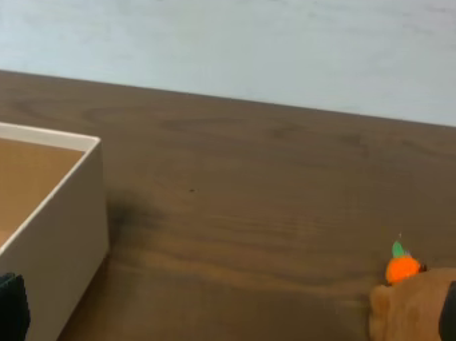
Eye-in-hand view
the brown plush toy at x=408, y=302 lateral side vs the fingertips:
right
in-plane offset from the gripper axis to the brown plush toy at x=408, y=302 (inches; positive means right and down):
[4.0, 4.1]
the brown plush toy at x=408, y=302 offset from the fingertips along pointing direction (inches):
4.5
